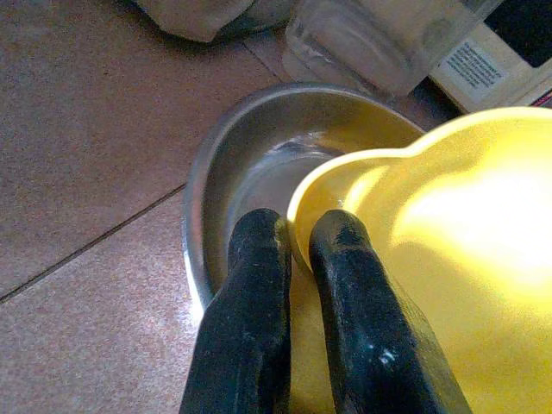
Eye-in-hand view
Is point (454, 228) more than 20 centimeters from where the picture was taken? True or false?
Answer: false
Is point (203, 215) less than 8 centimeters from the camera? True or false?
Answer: false
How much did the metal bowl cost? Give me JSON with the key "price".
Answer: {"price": "can't tell from the photo"}
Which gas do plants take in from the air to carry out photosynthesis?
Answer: Plants take in carbon dioxide for photosynthesis.
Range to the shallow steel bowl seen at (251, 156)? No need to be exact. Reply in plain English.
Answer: The camera is 16 centimeters from the shallow steel bowl seen at (251, 156).
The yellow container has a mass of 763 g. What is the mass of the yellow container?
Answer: The yellow container has a mass of 763 g.
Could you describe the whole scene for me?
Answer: Two dark gripper fingers reach in from the bottom, at the rim of a shiny yellow container that overlaps a round metal bowl. They are on a brownish tiled surface with a visible seam. Along the top are a pale, fabric-like item, a clear plastic container and part of a box.
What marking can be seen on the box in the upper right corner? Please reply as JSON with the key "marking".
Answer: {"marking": "a white label with small dark print"}
